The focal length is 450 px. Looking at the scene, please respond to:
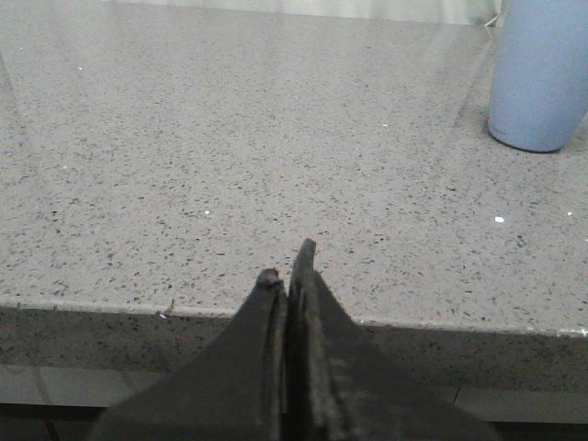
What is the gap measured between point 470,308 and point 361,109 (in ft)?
0.751

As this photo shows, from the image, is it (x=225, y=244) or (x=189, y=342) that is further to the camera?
(x=225, y=244)

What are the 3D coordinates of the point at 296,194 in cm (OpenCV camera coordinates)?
(0.1, -0.3, 26.3)

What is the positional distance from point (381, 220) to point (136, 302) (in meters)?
0.131

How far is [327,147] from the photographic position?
31.8 centimetres

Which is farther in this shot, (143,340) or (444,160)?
(444,160)

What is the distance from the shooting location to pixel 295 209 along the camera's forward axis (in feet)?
0.819

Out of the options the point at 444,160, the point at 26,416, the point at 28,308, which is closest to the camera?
the point at 28,308

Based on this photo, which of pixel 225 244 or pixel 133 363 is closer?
pixel 133 363

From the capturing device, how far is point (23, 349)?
19.0 cm

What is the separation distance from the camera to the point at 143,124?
0.334 meters

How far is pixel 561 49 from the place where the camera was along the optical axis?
0.918 ft

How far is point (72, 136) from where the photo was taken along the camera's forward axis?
310 mm

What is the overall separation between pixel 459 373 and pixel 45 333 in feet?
0.570

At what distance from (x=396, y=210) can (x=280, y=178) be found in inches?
2.86

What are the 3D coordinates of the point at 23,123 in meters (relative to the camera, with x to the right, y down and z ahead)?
(-0.192, -0.054, 0.322)

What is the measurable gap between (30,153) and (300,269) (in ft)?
0.783

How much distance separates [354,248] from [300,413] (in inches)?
5.63

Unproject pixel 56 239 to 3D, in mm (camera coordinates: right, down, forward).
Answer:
(-113, 19, 216)

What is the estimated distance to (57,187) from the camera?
0.254 m

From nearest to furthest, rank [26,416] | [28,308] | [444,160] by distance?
[28,308] → [26,416] → [444,160]

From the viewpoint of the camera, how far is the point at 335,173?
28.7cm

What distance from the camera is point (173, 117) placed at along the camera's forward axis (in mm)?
348
